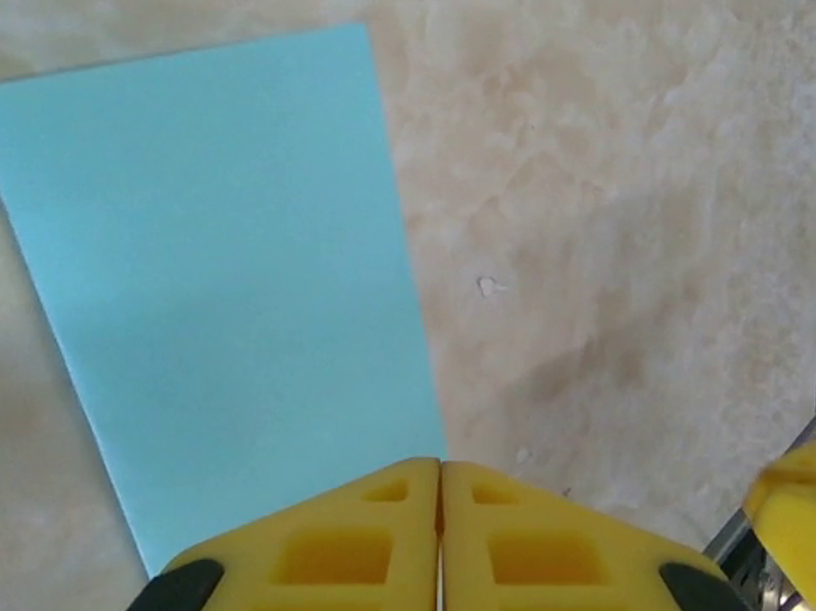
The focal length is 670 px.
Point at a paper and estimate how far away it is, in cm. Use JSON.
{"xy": [198, 198], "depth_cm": 15.2}
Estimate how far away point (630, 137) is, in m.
0.293
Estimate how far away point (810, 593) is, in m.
0.162
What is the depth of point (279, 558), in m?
0.066
